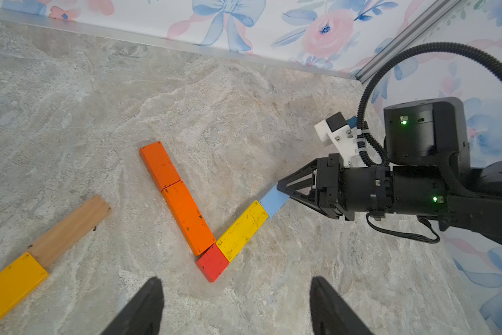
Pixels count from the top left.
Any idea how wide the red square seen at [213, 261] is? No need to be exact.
Roughly 3 cm
